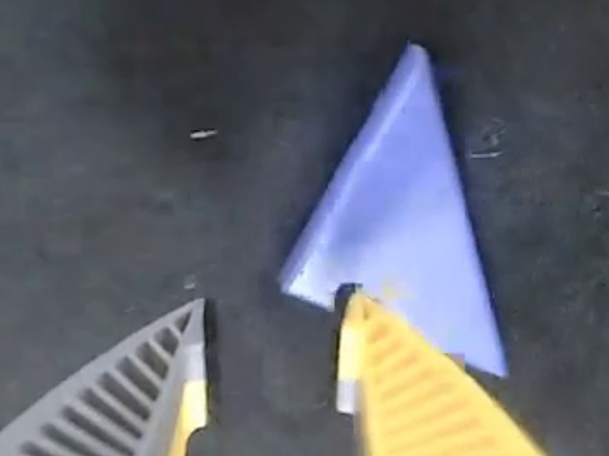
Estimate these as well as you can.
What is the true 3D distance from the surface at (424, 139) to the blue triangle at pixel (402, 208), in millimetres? 13 millimetres.
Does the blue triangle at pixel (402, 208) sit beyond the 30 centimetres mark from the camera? No.
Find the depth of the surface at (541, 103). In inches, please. 5.4 inches.
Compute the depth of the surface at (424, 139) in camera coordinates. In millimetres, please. 129 millimetres.
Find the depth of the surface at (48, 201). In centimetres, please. 13.9 centimetres.
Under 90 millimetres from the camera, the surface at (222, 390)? No.
